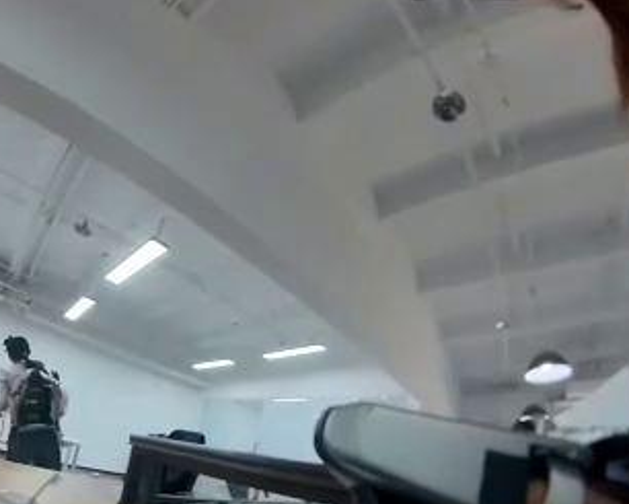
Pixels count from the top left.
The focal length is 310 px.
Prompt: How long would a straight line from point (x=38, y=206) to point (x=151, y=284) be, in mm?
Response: 1921 millimeters.

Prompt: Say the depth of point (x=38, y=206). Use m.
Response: 2.617 meters.

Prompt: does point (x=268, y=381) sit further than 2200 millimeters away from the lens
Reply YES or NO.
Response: YES.

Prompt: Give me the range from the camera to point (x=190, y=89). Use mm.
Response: 1461 millimeters.

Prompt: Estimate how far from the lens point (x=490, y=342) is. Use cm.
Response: 510.4 centimeters.

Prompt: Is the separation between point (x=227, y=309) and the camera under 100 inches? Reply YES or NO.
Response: NO.

